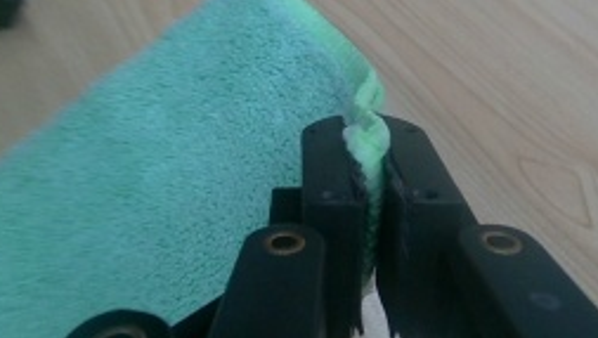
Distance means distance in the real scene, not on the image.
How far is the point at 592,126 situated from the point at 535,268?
14.1 centimetres

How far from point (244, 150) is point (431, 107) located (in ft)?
0.228

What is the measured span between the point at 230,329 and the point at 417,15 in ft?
0.576

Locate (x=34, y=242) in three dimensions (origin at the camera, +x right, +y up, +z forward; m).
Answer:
(-0.084, -0.023, 0.167)

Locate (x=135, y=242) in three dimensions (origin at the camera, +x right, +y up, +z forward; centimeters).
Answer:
(-5.1, -2.3, 16.4)

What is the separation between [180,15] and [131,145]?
0.062 metres

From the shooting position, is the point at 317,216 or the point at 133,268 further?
the point at 133,268

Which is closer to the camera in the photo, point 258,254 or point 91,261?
point 258,254

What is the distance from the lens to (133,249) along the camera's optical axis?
163mm

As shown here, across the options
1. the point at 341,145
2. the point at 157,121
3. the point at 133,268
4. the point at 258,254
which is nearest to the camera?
the point at 258,254

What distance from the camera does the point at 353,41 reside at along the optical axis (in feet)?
0.652

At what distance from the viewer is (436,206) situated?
74 millimetres

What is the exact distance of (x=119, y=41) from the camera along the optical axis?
204mm

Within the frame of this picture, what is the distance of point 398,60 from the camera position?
0.640 feet

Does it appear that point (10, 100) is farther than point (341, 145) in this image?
Yes

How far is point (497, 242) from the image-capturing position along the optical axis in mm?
71

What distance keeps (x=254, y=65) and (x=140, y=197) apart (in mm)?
63

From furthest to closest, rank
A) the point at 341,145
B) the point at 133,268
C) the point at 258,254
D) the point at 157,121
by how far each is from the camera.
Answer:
the point at 157,121 > the point at 133,268 > the point at 341,145 > the point at 258,254

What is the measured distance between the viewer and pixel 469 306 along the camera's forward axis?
67 millimetres

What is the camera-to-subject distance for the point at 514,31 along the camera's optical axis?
0.651 feet

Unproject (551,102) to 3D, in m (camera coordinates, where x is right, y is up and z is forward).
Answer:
(0.093, 0.024, 0.185)

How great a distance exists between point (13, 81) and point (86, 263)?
0.278 feet

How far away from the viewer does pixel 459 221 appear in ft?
0.245
